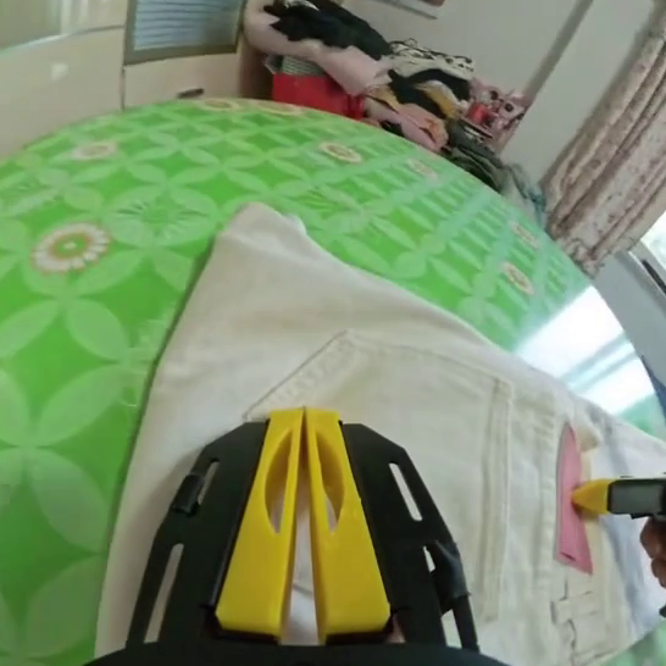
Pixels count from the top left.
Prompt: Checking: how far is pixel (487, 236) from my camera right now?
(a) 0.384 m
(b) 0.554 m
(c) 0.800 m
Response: b

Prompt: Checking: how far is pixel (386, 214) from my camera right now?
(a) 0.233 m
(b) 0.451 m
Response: b

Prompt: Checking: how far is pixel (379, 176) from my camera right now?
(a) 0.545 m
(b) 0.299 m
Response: a

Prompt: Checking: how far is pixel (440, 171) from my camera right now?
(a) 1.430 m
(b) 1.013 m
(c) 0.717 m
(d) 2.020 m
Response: c

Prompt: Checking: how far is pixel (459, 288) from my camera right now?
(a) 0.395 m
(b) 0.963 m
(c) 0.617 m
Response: a

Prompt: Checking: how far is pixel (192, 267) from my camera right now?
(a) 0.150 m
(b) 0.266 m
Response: b

